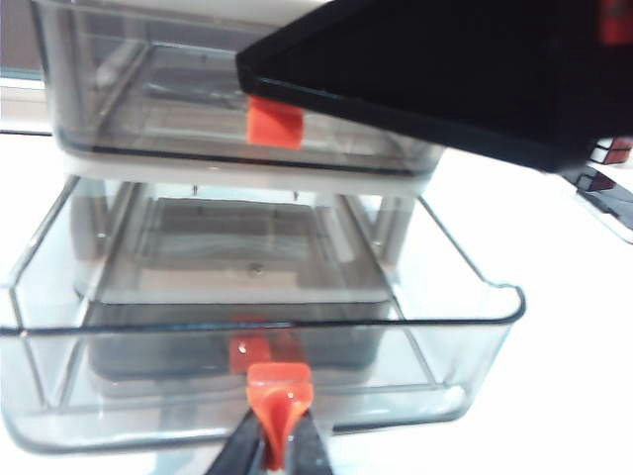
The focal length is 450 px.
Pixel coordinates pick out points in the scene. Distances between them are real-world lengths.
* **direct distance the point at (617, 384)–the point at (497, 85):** 24.4 cm
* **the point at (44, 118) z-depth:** 45.9 cm
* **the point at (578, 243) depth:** 40.0 cm
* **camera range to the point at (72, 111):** 13.5 cm
